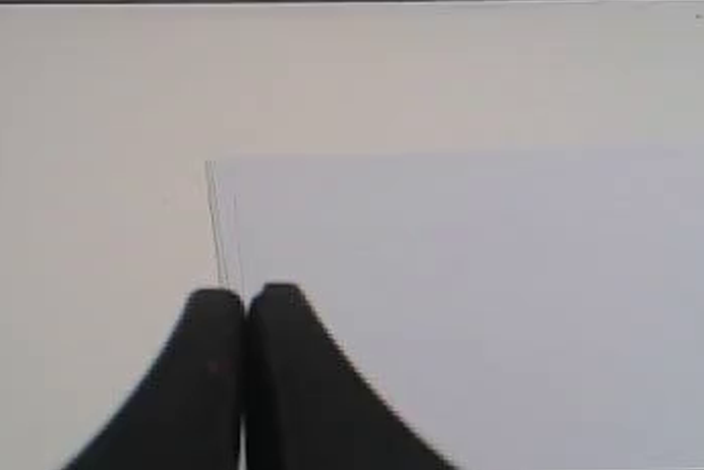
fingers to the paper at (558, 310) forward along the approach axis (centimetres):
29.9
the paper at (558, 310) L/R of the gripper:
right
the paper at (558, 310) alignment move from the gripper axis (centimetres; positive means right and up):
(14.5, -16.4)
